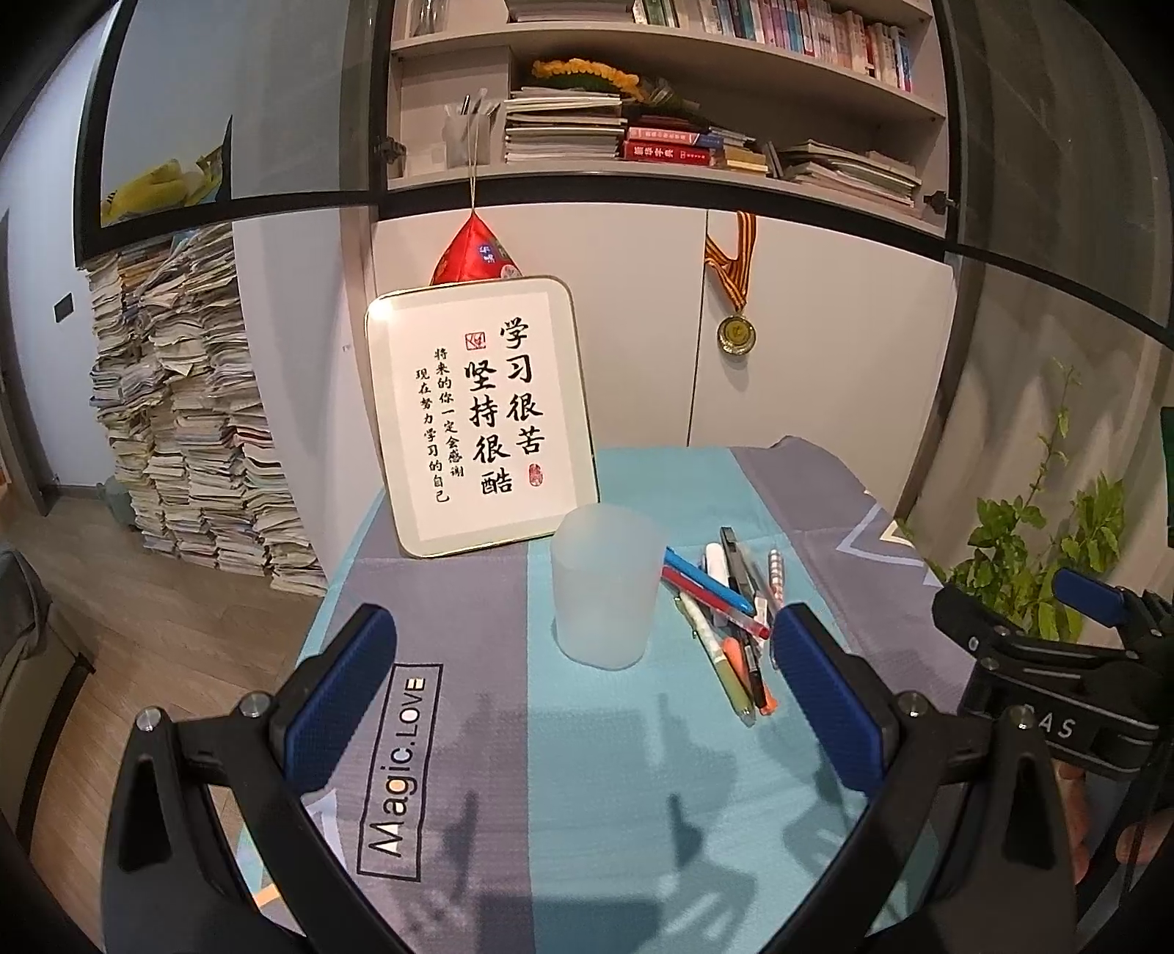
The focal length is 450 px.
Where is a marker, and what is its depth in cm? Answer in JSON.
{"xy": [703, 577], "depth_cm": 33.7}
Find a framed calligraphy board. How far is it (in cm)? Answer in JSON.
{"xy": [475, 365], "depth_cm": 38.2}
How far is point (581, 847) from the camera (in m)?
0.19
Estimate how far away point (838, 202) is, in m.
0.56
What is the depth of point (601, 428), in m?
0.77
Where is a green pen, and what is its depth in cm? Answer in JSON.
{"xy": [690, 610], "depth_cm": 33.4}
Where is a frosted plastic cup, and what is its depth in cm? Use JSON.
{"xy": [605, 551], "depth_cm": 28.6}
